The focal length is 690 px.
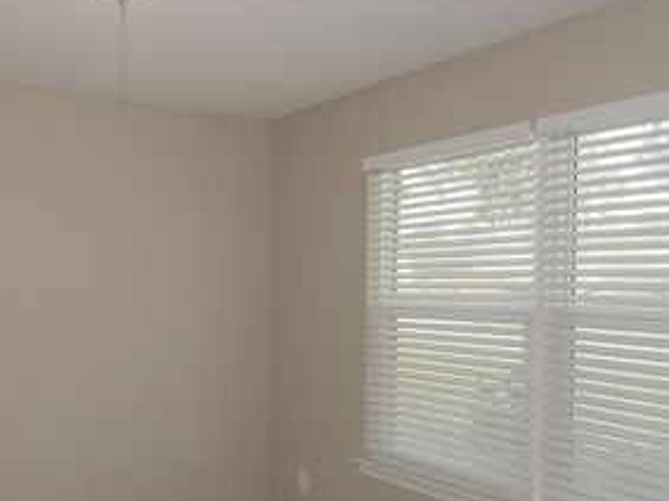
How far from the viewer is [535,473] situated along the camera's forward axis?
290cm

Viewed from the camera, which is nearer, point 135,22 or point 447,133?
point 135,22

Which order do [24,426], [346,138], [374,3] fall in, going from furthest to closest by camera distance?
[346,138] > [24,426] > [374,3]

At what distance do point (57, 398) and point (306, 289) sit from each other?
1527 mm

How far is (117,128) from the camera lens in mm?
3645

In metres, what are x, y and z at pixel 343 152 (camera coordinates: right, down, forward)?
(0.02, -0.52, 3.82)

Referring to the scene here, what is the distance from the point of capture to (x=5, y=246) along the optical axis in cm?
320

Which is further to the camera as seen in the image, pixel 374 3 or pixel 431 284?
pixel 431 284

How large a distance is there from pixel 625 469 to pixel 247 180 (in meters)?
2.50

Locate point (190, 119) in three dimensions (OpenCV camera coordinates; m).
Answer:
(-0.86, -0.76, 3.96)

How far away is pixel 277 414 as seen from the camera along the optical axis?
4.18 m

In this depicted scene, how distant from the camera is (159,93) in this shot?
3611 mm

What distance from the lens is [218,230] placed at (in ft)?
13.3

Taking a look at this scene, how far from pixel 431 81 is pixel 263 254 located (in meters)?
1.48

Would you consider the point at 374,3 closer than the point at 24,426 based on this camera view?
Yes

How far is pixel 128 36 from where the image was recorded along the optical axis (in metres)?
2.77

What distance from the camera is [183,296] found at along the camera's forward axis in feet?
12.8

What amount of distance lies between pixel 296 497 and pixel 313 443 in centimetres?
37

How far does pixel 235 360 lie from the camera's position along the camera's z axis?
13.5 ft

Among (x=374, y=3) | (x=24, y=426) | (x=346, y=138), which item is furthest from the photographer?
(x=346, y=138)

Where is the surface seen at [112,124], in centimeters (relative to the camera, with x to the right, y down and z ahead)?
(-122, -69, 363)

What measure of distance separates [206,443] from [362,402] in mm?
999

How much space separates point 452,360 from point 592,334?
0.66 meters
